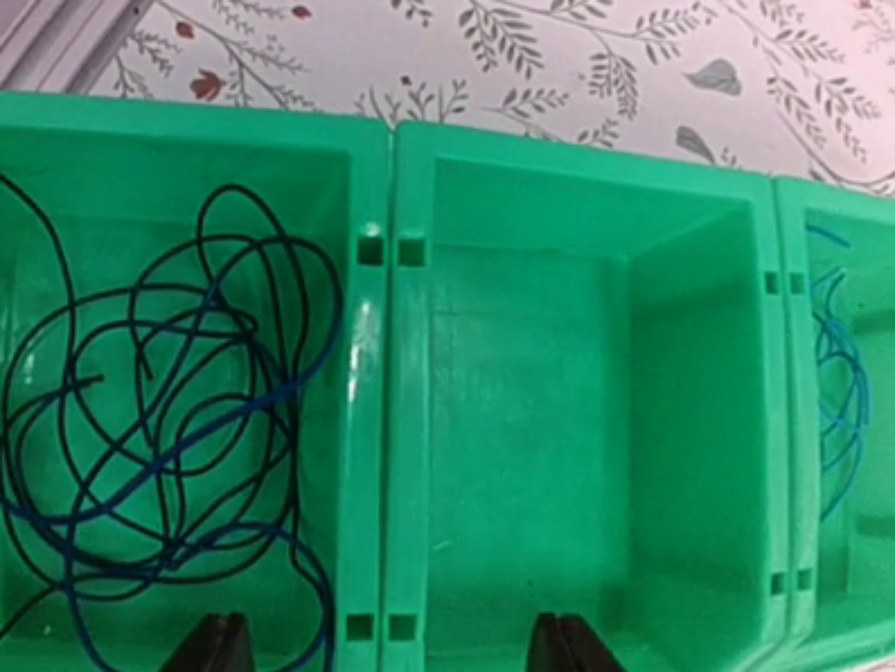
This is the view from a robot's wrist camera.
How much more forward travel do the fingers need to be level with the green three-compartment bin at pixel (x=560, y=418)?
155 mm.

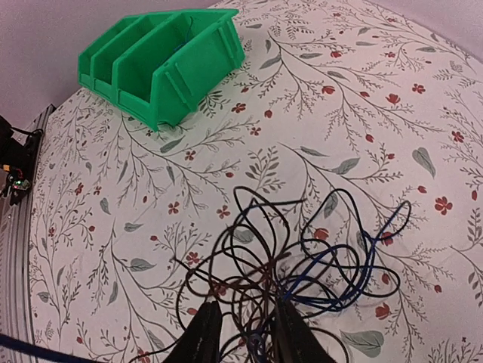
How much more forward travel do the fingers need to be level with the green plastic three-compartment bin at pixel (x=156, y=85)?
208 mm.

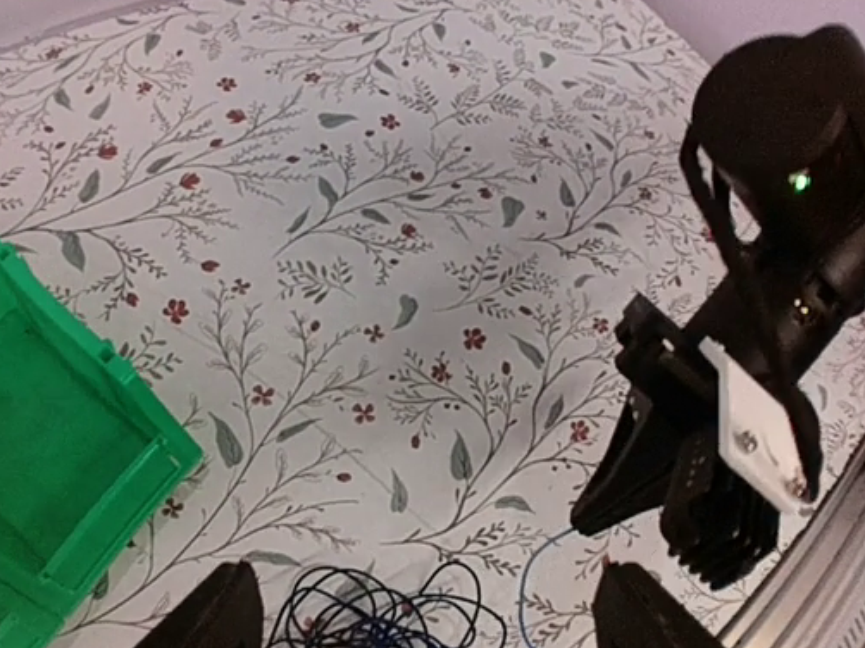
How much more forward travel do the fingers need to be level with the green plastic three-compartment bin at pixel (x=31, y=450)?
153 mm.

